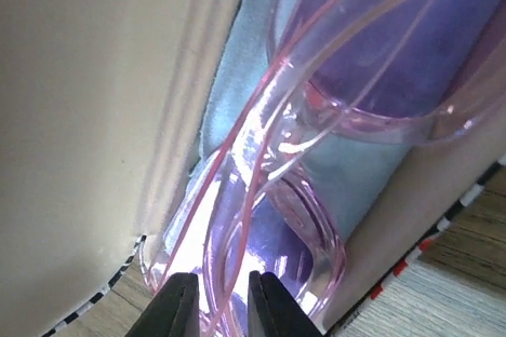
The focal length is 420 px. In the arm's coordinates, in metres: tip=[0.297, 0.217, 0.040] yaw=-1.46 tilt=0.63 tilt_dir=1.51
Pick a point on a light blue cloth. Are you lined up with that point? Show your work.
Light blue cloth: pixel (349, 171)
Spot straight below the gripper: (273, 250)
Offset right in the image ≈ 0.016 m
Offset up in the image ≈ 0.024 m
Image right, in the arm's axes = (cos(yaw), sin(yaw)) = (cos(-1.46), sin(-1.46)) = (0.111, -0.994)
Image up, in the arm's axes = (-sin(yaw), cos(yaw)) = (0.994, 0.111)
Move = offset right · image right + offset up · image up = 0.016 · (0.111, -0.994) + 0.024 · (0.994, 0.111) = (0.026, -0.013) m
Goal = tip + move = (0.297, 0.217) + (0.026, -0.013) = (0.323, 0.204) m
Distance to move = √(0.026² + (-0.013)²) = 0.029 m
Lined up (within 0.02 m)? 0.029 ≥ 0.02, so no
